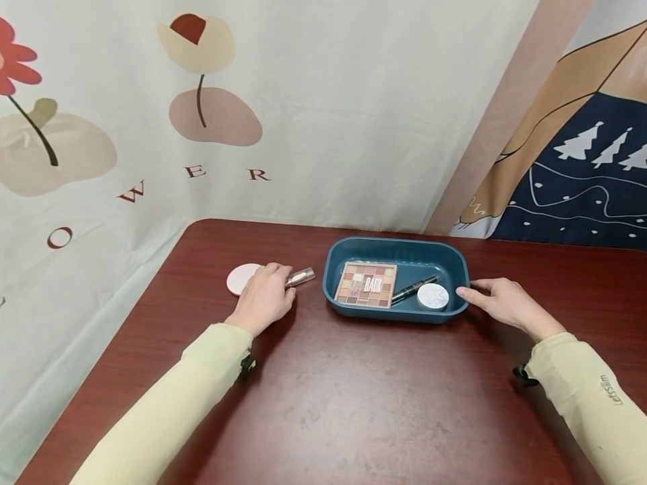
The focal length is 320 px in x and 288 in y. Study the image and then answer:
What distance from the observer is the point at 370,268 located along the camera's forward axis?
0.603m

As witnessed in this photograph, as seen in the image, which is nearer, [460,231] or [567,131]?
[567,131]

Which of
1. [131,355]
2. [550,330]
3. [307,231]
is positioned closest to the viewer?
[550,330]

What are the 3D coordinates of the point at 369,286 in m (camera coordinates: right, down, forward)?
(0.083, 0.088, 0.568)

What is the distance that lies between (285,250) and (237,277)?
0.113 meters

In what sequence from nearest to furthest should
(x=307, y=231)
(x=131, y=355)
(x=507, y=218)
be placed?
(x=131, y=355) < (x=507, y=218) < (x=307, y=231)

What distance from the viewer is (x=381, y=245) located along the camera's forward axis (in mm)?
607

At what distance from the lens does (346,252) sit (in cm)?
60.0

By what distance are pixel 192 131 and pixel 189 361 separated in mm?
389

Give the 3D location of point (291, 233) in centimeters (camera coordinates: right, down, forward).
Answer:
(-6.9, -2.1, 70.7)

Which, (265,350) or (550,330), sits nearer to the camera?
(550,330)

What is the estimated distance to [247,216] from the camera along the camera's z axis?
0.710 meters

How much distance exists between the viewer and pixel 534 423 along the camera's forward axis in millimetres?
419

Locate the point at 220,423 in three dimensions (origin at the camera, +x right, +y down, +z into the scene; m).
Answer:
(-0.144, 0.283, 0.466)

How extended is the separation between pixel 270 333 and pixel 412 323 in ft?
0.803

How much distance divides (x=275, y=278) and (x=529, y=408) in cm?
43.3

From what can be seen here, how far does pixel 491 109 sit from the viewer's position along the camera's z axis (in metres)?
0.423

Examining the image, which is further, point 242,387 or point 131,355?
point 131,355

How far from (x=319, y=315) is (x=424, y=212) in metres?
0.299

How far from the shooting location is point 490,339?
1.670ft

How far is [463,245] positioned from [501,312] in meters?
0.260

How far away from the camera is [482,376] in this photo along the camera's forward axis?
1.539 ft

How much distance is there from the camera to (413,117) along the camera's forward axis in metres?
0.446
